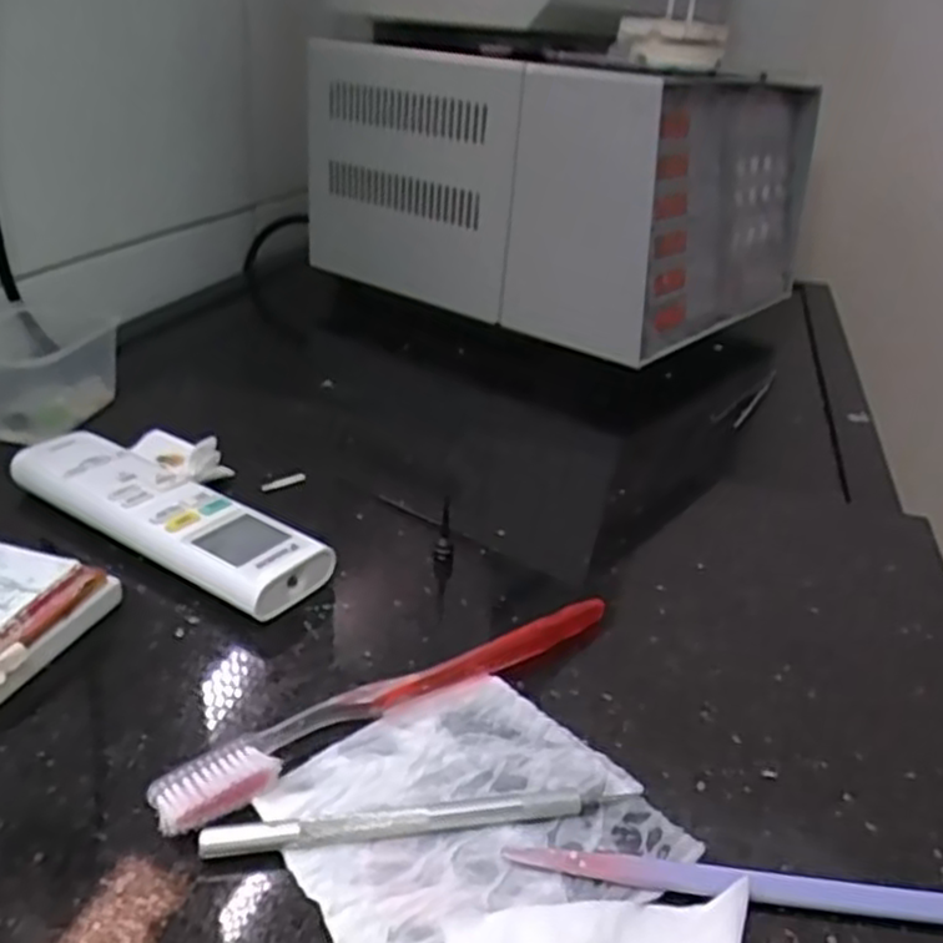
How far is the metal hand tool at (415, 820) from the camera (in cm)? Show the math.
Opposite edges: (199, 845), (638, 795)
Actual size parallel to the image plane ≈ 13.7 cm
Apparent size = √((638 - 199)² + (845 - 795)²) = 442 px
Focal length ≈ 850 px
Distance = focal length · actual size / apparent size = 850 · 13.7 / 442 = 26.3 cm
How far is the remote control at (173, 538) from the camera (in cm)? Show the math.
Opposite edges: (20, 450), (311, 594)
Actual size parallel to the image plane ≈ 15.0 cm
Apparent size = √((311 - 20)² + (594 - 450)²) = 325 px
Distance = focal length · actual size / apparent size = 850 · 15.0 / 325 = 39.2 cm
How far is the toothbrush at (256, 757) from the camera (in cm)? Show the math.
Opposite edges: (158, 817), (595, 598)
Actual size parallel to the image plane ≈ 17.9 cm
Apparent size = √((595 - 158)² + (817 - 598)²) = 489 px
Distance = focal length · actual size / apparent size = 850 · 17.9 / 489 = 31.1 cm
